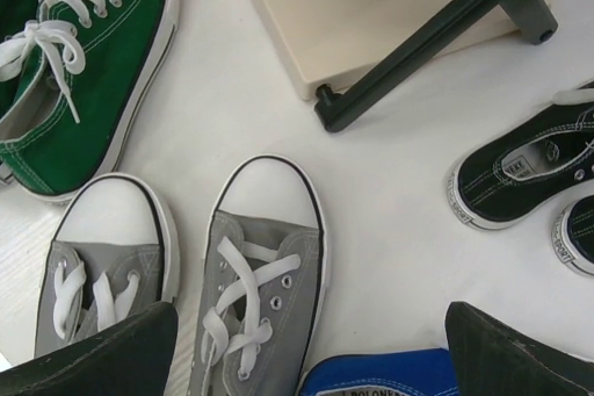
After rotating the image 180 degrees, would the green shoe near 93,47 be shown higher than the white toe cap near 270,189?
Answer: no
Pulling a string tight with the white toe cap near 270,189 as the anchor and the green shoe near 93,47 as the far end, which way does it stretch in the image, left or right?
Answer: left
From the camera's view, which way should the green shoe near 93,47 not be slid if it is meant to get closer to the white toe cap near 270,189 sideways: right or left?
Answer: left
